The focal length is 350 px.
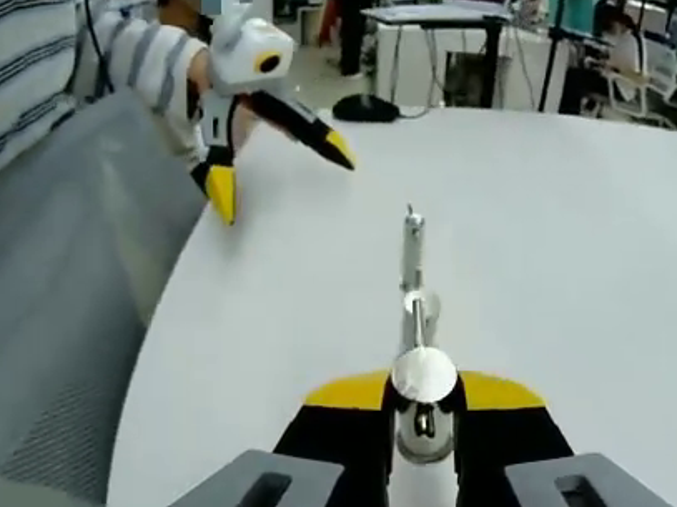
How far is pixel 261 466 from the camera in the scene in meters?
0.06

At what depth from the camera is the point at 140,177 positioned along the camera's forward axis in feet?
1.04

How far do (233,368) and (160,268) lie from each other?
15.0 cm

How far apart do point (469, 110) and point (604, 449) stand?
22.59 inches

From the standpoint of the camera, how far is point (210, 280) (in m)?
0.29

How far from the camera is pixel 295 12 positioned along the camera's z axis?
434.8 centimetres

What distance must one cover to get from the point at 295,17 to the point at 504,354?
18.170ft

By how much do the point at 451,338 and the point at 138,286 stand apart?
27.5 centimetres

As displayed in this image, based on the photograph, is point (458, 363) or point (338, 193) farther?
point (338, 193)

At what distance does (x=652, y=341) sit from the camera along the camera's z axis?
0.19 m

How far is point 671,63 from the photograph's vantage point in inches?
68.05

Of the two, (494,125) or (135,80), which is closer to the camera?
(135,80)

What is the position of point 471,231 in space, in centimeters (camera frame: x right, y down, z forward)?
(12.4, -1.9, 31.3)

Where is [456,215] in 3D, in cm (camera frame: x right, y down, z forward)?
(11.7, -3.8, 33.6)

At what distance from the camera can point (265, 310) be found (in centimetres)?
26.7

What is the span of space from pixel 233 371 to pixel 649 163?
646 millimetres

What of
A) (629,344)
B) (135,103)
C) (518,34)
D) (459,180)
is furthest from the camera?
(518,34)

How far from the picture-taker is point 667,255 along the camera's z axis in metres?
0.25

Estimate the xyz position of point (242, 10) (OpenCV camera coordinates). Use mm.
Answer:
(-100, -211, 255)

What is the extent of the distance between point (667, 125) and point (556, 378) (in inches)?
147.49

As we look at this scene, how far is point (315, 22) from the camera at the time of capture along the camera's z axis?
13.943ft

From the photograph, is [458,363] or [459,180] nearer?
[458,363]

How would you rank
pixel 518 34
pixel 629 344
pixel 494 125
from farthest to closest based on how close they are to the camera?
1. pixel 518 34
2. pixel 494 125
3. pixel 629 344
